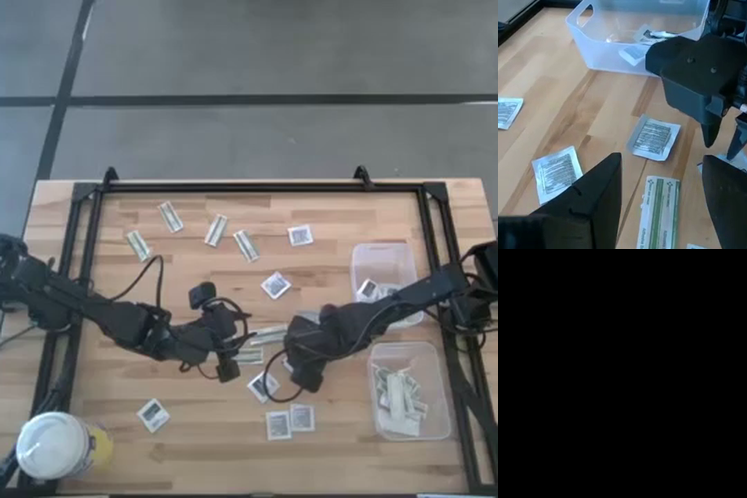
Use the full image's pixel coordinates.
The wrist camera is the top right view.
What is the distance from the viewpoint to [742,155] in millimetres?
282

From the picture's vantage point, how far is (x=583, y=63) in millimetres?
443

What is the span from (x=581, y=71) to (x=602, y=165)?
13.95 inches

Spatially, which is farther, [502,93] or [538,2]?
[538,2]

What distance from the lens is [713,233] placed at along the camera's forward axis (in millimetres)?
236

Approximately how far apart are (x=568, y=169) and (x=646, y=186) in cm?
9.2

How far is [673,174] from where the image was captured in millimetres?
282

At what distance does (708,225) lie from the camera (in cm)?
24.1

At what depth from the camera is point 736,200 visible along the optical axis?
7.5 centimetres

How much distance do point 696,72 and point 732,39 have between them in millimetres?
44

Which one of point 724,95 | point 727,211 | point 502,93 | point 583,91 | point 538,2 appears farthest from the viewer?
point 538,2

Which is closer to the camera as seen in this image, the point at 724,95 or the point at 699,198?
the point at 724,95

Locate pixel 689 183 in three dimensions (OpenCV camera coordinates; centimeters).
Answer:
(7.0, 6.2, 27.2)

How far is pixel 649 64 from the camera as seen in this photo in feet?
0.865

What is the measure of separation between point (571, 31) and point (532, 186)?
0.220m

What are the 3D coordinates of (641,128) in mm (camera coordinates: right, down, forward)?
(24, 5, 327)

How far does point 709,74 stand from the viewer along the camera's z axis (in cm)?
16.9

